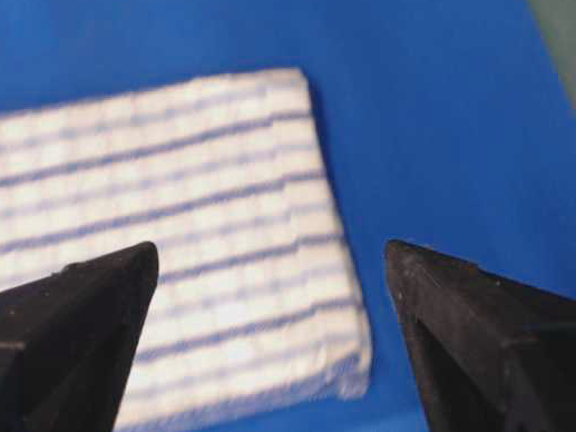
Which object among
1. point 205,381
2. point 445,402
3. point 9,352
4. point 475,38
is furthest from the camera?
point 475,38

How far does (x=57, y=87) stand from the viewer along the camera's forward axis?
0.301 metres

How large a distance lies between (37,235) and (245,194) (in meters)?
0.082

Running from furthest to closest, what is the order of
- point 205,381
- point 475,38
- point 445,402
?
point 475,38, point 205,381, point 445,402

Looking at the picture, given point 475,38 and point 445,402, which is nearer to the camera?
point 445,402

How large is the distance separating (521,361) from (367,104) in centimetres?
23.5

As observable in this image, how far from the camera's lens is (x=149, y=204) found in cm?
28.6

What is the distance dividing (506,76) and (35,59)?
20.4 centimetres

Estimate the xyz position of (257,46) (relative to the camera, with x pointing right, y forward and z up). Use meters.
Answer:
(-0.013, 0.316, 0.074)

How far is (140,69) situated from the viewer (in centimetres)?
30.7

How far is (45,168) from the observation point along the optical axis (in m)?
0.286

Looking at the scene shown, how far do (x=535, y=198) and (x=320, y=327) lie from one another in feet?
0.356

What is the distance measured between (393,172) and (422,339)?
0.168m

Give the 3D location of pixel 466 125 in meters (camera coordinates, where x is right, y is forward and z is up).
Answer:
(0.077, 0.313, 0.039)

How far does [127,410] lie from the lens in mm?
262

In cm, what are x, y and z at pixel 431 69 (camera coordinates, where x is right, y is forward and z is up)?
(6.3, 32.0, 6.5)

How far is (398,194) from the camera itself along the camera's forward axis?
300 millimetres

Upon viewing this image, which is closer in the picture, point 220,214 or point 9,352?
point 9,352

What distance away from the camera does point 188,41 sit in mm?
314

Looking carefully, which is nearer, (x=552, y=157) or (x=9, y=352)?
(x=9, y=352)

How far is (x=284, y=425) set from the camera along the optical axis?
0.267 meters

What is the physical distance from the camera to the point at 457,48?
1.065 ft

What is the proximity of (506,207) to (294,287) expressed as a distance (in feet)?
0.317
